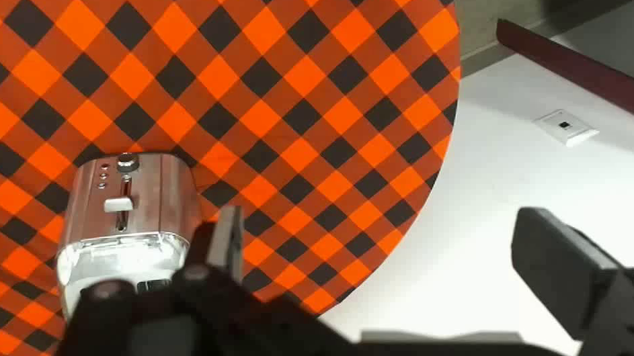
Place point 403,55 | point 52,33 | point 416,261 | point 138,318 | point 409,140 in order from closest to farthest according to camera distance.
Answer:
1. point 138,318
2. point 52,33
3. point 403,55
4. point 409,140
5. point 416,261

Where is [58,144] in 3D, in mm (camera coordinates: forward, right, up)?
(601, -326, 42)

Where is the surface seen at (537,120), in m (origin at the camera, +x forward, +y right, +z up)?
(1.160, 0.500, 0.132)

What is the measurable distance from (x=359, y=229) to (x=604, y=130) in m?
0.638

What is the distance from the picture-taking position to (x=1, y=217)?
63.8 centimetres

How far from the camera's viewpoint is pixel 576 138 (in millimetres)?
1085

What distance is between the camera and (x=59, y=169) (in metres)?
0.619

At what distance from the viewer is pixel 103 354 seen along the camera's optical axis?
0.087 meters

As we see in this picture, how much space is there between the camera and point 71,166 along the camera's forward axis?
0.620m

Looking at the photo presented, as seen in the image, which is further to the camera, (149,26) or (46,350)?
(46,350)

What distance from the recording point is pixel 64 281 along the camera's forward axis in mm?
495

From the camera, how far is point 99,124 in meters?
0.598

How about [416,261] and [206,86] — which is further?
[416,261]

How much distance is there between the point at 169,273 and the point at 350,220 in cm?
33.6

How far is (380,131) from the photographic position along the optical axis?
0.692 meters

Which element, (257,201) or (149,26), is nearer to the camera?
(149,26)

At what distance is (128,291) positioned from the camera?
0.345 feet

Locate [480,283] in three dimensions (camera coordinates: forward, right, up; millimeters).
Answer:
(904, 289, -187)

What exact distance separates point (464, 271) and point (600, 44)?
0.718m

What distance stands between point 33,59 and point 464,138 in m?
0.935

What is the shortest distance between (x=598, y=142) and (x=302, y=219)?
2.263 ft

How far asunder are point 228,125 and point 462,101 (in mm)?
836

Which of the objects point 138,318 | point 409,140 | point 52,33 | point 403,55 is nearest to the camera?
point 138,318
